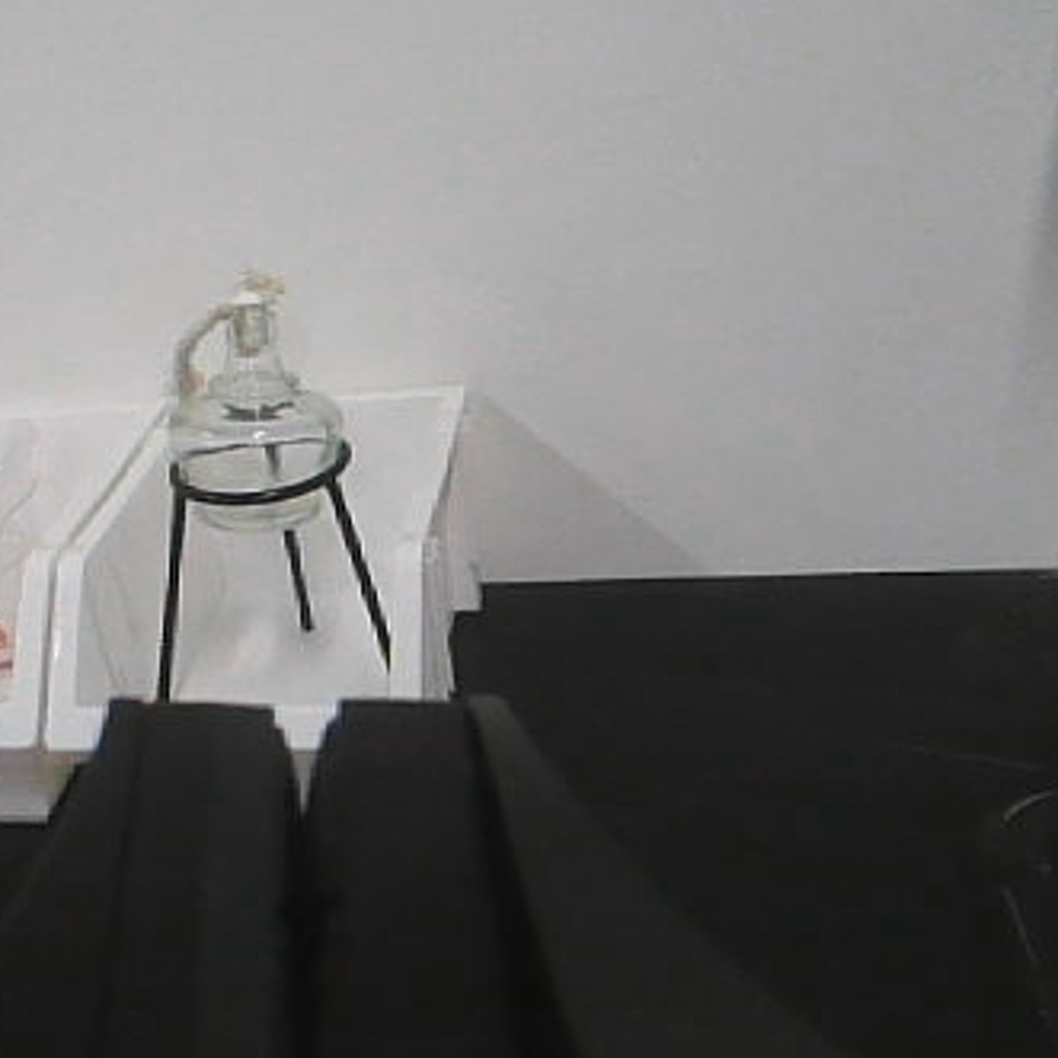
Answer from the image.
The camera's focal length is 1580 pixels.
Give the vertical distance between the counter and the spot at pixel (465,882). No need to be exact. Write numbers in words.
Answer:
Three hundred thirty-nine millimetres
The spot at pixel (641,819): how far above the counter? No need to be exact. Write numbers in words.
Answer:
Zero millimetres
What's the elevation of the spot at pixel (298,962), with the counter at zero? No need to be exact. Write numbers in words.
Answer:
Three hundred forty-two millimetres
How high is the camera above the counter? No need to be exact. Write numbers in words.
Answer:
Four hundred two millimetres
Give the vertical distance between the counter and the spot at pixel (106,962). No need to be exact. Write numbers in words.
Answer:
Three hundred forty-four millimetres
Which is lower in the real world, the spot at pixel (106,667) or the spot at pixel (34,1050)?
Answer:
The spot at pixel (106,667)
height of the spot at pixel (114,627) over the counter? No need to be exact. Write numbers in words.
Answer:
Seventy-three millimetres
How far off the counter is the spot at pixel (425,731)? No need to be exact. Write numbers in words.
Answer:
Three hundred thirty-eight millimetres
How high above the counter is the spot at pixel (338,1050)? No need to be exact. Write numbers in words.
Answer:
Three hundred forty-one millimetres
